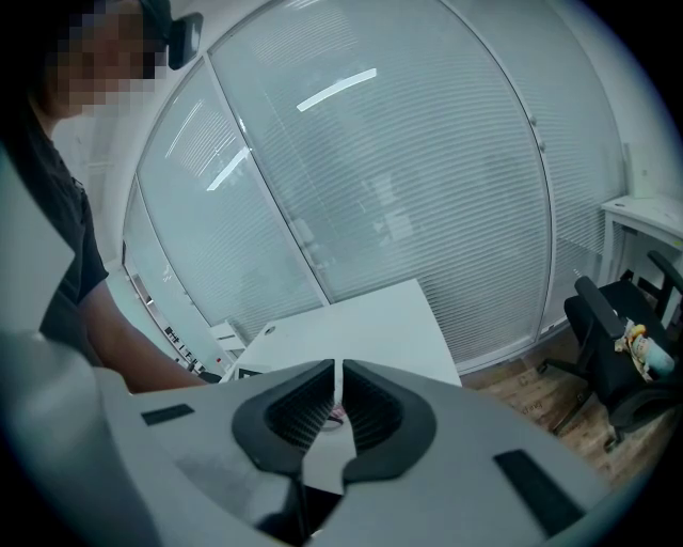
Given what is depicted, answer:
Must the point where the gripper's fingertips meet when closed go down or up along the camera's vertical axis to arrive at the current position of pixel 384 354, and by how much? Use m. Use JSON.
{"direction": "down", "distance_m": 0.126}

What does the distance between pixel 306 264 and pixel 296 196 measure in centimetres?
26.9

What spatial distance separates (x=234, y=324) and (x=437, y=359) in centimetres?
110.9

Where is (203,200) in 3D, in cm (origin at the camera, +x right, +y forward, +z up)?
(-68.6, 61.1, 37.6)

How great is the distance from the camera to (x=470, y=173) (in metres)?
0.405

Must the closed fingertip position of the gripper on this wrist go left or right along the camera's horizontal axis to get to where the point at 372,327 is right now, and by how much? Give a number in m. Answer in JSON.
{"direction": "right", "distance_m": 0.096}

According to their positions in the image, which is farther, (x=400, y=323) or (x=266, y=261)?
(x=266, y=261)

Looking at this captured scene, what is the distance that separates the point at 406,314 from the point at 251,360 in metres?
0.581

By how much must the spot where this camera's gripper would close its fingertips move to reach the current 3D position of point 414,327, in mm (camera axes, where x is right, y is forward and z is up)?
(189, 271, -75)

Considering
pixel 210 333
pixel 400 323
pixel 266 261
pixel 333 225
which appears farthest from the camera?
pixel 210 333

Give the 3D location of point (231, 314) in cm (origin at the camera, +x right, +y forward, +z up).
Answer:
(-69.9, 88.9, -24.0)

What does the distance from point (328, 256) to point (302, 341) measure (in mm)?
329

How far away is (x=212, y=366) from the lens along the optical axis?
4.449ft

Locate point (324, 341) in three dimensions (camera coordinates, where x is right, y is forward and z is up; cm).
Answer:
(-5.4, 48.5, -20.3)

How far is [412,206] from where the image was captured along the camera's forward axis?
499mm

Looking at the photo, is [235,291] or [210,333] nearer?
[235,291]

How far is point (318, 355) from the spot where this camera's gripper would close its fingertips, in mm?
379

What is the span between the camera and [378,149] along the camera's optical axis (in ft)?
1.450

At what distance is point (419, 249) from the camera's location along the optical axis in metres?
0.553

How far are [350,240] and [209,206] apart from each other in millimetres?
704

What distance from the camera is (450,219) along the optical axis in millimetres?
486

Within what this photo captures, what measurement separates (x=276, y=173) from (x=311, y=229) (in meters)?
0.255

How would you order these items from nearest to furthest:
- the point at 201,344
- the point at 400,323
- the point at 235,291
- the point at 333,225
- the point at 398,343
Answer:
1. the point at 398,343
2. the point at 400,323
3. the point at 333,225
4. the point at 235,291
5. the point at 201,344

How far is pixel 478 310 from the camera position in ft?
1.934

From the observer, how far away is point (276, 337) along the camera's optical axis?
0.628 meters

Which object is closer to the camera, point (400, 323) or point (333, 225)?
point (400, 323)

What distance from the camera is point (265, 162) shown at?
0.516 meters
